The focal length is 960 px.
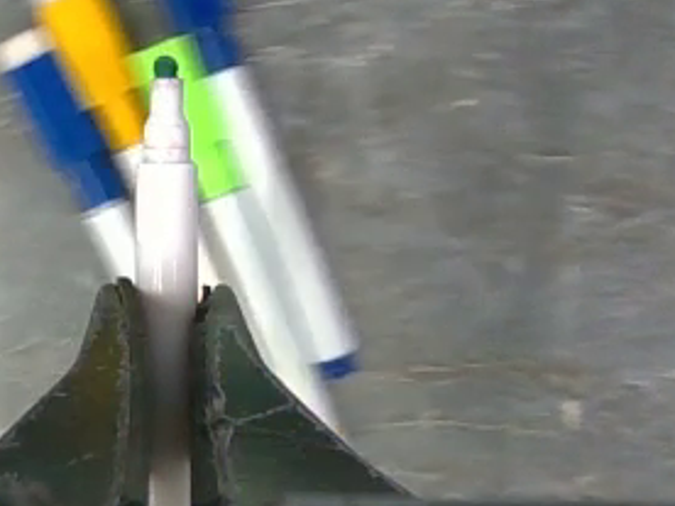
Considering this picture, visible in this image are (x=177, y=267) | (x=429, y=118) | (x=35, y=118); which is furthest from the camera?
(x=429, y=118)

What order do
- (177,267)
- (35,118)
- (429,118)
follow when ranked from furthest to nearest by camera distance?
(429,118)
(35,118)
(177,267)

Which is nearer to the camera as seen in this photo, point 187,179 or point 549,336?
point 187,179

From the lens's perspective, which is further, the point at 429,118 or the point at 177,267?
the point at 429,118

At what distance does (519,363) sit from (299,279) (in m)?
0.055

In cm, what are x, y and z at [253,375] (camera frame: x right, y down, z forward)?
(-1.0, 1.3, 10.6)

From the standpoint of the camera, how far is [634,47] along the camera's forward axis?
22.3cm

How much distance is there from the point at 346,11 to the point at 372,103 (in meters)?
0.022

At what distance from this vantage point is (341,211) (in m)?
0.216

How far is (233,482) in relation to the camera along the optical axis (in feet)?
0.255

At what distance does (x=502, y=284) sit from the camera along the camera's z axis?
22.2 cm

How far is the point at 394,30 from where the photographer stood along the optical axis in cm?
21.5

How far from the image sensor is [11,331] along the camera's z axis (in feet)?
0.680

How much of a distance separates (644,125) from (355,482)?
0.166 meters

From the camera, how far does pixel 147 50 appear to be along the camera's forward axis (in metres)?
0.195

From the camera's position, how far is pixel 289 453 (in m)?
0.086

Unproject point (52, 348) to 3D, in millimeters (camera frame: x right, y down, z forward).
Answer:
(-64, 22, 209)

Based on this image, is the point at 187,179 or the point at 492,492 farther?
the point at 492,492

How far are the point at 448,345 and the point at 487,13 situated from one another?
0.075m

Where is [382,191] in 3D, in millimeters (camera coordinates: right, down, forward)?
(10, -14, 217)

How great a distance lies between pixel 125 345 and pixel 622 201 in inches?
5.66

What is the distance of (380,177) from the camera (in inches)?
8.53

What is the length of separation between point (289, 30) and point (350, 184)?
0.121 feet
